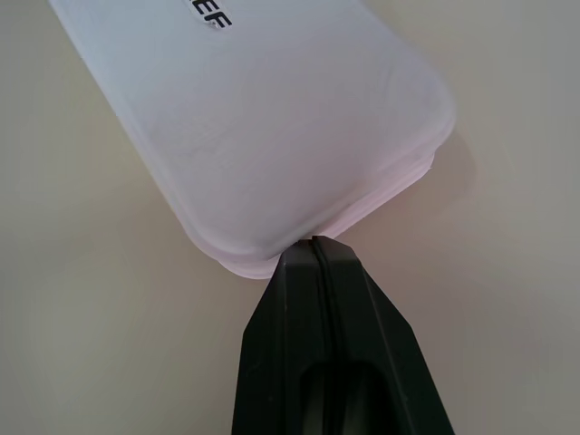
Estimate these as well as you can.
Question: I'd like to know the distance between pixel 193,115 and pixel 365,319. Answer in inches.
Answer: about 2.9in

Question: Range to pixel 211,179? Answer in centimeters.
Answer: about 9.4cm

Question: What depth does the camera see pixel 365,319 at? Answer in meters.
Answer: about 0.061m

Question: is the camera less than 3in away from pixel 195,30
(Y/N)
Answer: N

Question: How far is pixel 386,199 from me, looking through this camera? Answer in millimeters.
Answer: about 104mm

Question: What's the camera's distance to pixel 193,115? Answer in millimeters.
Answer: about 103mm

